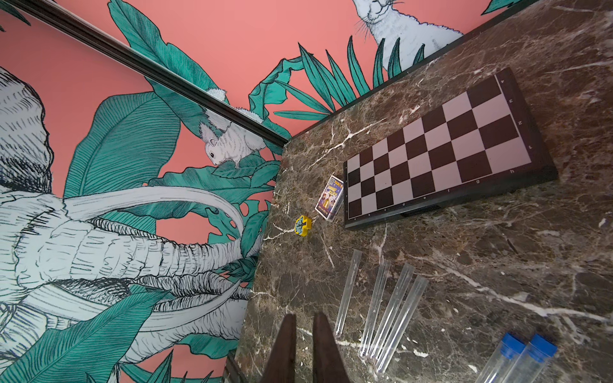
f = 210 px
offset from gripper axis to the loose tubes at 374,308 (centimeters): right: 11.5, down: 22.1
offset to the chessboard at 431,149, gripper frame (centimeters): right: 18.9, up: 0.3, forward: 25.7
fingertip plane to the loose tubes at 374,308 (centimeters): 17.6
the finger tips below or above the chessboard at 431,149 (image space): below
